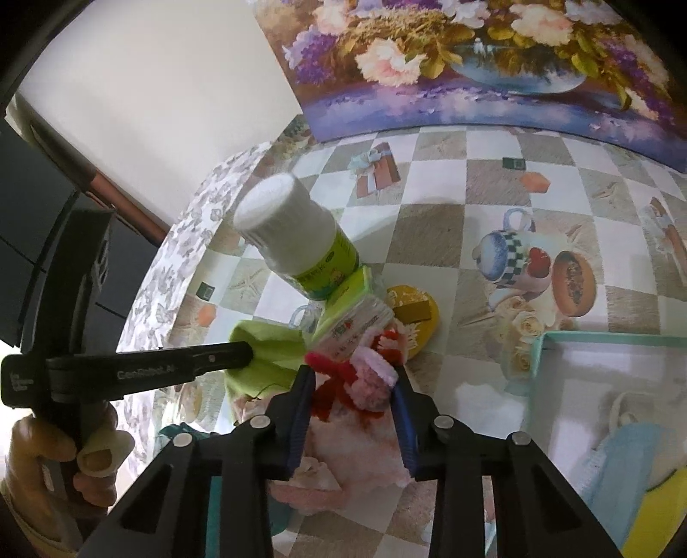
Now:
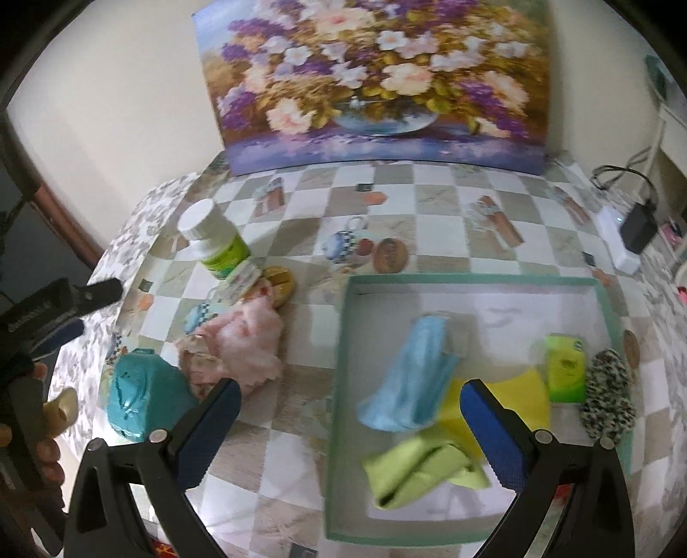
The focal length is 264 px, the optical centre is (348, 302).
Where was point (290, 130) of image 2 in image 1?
[392, 80]
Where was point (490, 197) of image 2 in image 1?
[659, 201]
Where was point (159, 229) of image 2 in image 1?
[224, 213]
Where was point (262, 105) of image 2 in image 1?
[348, 50]
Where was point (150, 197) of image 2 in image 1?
[216, 174]
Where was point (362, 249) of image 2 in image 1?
[534, 266]
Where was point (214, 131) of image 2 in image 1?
[287, 90]
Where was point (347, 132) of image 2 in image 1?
[472, 85]
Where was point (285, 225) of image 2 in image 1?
[407, 212]
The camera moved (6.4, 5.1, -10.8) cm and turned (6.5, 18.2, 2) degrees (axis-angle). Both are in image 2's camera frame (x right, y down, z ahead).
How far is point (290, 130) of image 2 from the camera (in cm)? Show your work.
In image 1: (392, 80)
Lens distortion: too large to triangulate
Depth by eye ≈ 37.7 cm
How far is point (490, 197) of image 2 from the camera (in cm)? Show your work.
In image 1: (659, 201)
Lens distortion: too large to triangulate
Depth by eye ≈ 31.3 cm
